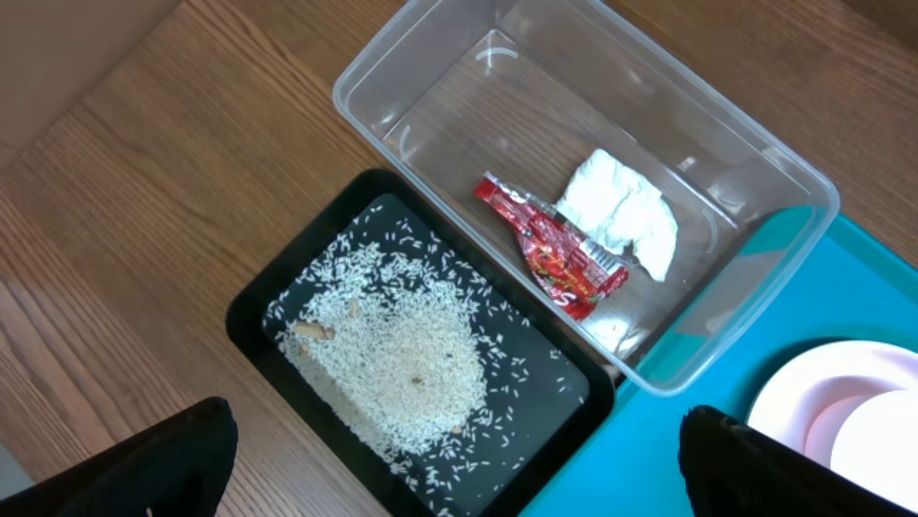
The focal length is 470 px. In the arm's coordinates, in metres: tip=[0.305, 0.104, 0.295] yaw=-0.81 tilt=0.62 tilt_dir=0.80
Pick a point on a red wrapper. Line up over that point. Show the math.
Red wrapper: pixel (578, 272)
Going straight down, the gripper lands at: (469, 360)
Gap right in the image ~ 0.085 m
Gap up in the image ~ 0.070 m
Image right, in the arm's axes = (cos(yaw), sin(yaw)) = (cos(-0.81), sin(-0.81)) = (0.689, -0.724)
Image up, in the arm's axes = (-sin(yaw), cos(yaw)) = (0.724, 0.689)
Move = gap right * image right + gap up * image up = 0.085 * (0.689, -0.724) + 0.070 * (0.724, 0.689) = (0.109, -0.013) m
New position = tip + move = (0.305, 0.104) + (0.109, -0.013) = (0.414, 0.091) m
Distance to move = sqrt(0.109**2 + (-0.013)**2) = 0.110 m
Lined up already (within 0.02 m)? 0.110 >= 0.02, so no
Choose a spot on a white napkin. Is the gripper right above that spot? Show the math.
White napkin: pixel (610, 203)
Going straight down, the gripper lands at: (469, 360)
Gap right in the image ~ 0.112 m
Gap up in the image ~ 0.125 m
Image right, in the arm's axes = (cos(yaw), sin(yaw)) = (cos(-0.81), sin(-0.81)) = (0.689, -0.724)
Image up, in the arm's axes = (-sin(yaw), cos(yaw)) = (0.724, 0.689)
Move = gap right * image right + gap up * image up = 0.112 * (0.689, -0.724) + 0.125 * (0.724, 0.689) = (0.168, 0.005) m
New position = tip + move = (0.305, 0.104) + (0.168, 0.005) = (0.473, 0.109) m
Distance to move = sqrt(0.168**2 + 0.005**2) = 0.168 m
Lined up (within 0.02 m)? 0.168 >= 0.02, so no
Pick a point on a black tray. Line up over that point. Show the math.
Black tray: pixel (377, 193)
Going straight down, the gripper lands at: (469, 360)
Gap right in the image ~ -0.083 m
Gap up in the image ~ 0.146 m
Image right, in the arm's axes = (cos(yaw), sin(yaw)) = (cos(-0.81), sin(-0.81)) = (0.689, -0.724)
Image up, in the arm's axes = (-sin(yaw), cos(yaw)) = (0.724, 0.689)
Move = gap right * image right + gap up * image up = -0.083 * (0.689, -0.724) + 0.146 * (0.724, 0.689) = (0.049, 0.161) m
New position = tip + move = (0.305, 0.104) + (0.049, 0.161) = (0.354, 0.265) m
Distance to move = sqrt(0.049**2 + 0.161**2) = 0.168 m
Lined up already (within 0.02 m)? 0.168 >= 0.02, so no
